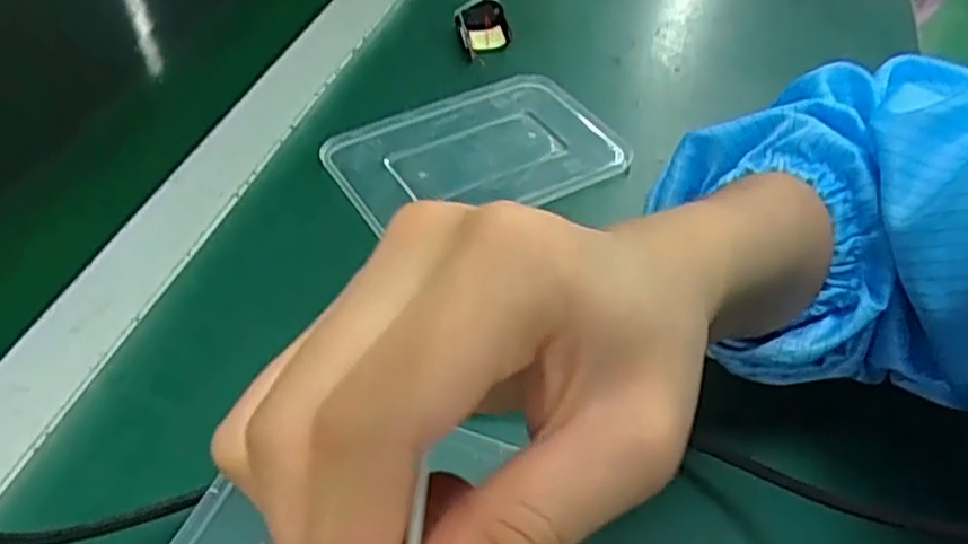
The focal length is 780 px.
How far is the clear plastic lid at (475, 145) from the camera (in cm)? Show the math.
Edge pixels: (348, 200), (600, 119)
True size ≈ 16.5 cm
Size in the image = √((600 - 348)² + (200 - 119)²) = 265 px
Depth = focal length × true size / size in the image = 780 × 16.5 / 265 = 48.6 cm
